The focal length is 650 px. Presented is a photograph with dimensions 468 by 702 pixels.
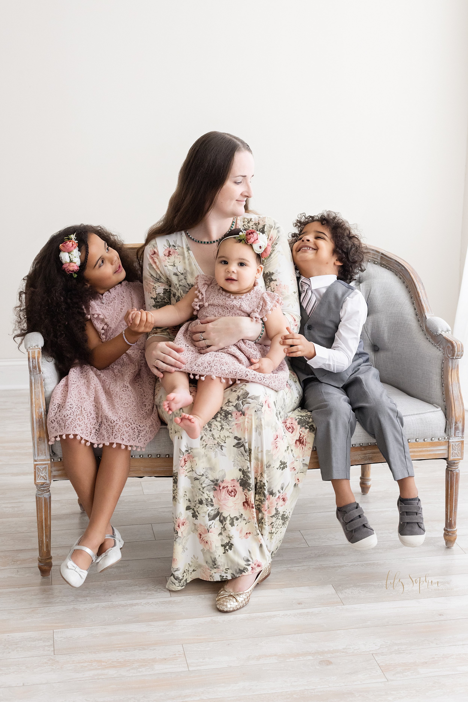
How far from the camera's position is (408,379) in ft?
7.18

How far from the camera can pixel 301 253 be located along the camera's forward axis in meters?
2.21

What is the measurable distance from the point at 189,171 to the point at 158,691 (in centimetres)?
150

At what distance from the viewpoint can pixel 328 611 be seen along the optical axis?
1785 millimetres

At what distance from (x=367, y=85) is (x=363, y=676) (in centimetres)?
328

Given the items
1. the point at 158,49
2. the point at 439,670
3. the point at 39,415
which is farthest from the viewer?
the point at 158,49

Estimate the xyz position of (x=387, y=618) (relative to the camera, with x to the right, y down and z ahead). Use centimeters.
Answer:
(41, 72, 175)

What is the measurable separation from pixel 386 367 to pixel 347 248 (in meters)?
0.44

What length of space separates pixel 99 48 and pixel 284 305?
7.66 feet

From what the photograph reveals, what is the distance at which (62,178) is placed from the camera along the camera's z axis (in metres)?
3.74

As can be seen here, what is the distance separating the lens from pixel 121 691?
1.50 m

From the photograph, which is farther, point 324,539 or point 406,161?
point 406,161

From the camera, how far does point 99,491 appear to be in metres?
1.85

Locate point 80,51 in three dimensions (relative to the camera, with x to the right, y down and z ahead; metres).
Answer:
(-0.85, -1.65, 3.60)

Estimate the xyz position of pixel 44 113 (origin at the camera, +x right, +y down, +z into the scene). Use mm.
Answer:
(-1061, -1328, 3654)

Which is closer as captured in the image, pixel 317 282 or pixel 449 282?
pixel 317 282

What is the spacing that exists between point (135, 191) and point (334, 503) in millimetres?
2228

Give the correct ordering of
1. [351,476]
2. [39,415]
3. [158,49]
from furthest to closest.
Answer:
[158,49] → [351,476] → [39,415]

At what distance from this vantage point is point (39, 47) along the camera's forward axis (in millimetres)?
3580

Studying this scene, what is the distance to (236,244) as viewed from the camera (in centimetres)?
196

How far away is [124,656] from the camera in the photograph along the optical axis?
5.30ft

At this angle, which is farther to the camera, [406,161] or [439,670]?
[406,161]

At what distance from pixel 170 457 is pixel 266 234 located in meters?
0.79
